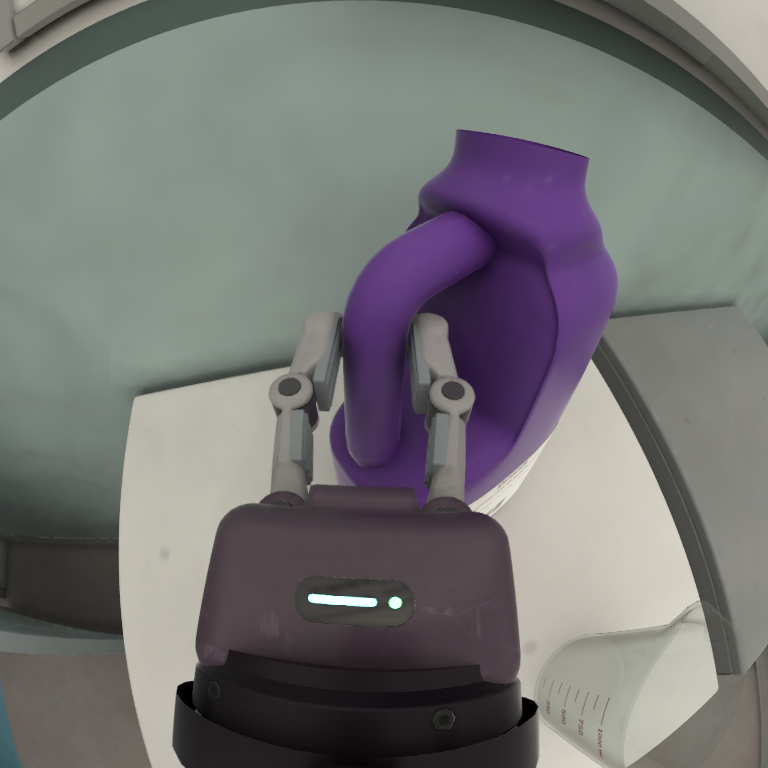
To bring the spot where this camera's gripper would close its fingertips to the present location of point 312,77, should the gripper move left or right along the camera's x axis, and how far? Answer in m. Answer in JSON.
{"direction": "left", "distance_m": 0.045}

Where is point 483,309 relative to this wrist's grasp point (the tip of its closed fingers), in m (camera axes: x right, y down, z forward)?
(0.042, -0.017, 0.009)

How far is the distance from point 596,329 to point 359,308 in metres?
0.104

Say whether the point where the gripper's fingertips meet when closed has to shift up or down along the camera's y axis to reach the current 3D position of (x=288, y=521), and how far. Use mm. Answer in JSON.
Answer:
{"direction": "down", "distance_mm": 37}

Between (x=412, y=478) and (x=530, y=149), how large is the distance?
0.137 meters

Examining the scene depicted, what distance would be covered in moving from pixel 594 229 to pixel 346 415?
122mm

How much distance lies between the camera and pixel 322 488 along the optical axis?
2.61 inches

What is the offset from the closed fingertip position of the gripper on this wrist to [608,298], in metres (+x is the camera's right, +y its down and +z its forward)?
(0.102, -0.025, 0.009)

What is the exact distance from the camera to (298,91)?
0.175 metres

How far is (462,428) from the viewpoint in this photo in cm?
9.2

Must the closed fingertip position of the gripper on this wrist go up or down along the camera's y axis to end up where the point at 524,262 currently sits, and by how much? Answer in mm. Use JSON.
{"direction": "up", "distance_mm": 29}

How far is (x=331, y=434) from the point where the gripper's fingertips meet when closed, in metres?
0.074

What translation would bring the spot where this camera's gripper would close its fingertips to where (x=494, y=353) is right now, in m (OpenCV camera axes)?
(0.047, 0.000, 0.014)

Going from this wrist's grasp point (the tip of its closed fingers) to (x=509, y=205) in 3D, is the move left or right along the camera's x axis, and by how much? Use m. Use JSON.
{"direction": "right", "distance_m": 0.042}

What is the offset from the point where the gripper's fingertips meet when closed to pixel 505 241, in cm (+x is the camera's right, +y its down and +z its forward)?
(4.3, -3.5, -1.6)

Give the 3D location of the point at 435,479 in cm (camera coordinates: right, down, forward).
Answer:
(1.2, 2.3, 8.2)

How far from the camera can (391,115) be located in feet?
0.669

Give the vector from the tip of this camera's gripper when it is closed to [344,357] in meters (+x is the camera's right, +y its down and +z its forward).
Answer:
(-0.010, 0.003, 0.001)

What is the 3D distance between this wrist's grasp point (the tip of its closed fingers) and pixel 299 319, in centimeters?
25.6

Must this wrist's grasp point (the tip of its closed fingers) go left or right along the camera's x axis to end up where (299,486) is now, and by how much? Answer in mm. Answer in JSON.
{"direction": "left", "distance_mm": 17}
